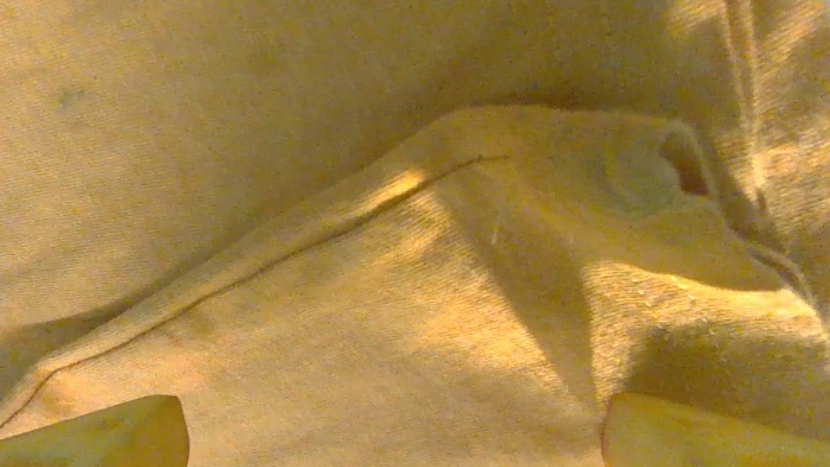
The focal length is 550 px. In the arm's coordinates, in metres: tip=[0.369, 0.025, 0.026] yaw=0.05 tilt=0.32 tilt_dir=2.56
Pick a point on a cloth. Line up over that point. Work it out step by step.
Cloth: at (177, 60)
Spot straight below the gripper: (412, 378)
Error right in the image ≈ -0.044 m
Error up in the image ≈ 0.060 m
Image right, in the arm's axes = (cos(yaw), sin(yaw)) = (cos(0.05), sin(0.05)) = (0.999, 0.050)
Image up, in the arm's axes = (-sin(yaw), cos(yaw)) = (-0.050, 0.999)
Move = error right × image right + error up × image up = -0.044 × (0.999, 0.050) + 0.060 × (-0.050, 0.999) = (-0.047, 0.058) m
Target = tip + move = (0.369, 0.025) + (-0.047, 0.058) = (0.322, 0.083) m
Length of the move = √((-0.047)² + 0.058²) = 0.075 m
Lined up to begin with (within 0.02 m)? 0.075 ≥ 0.02, so no
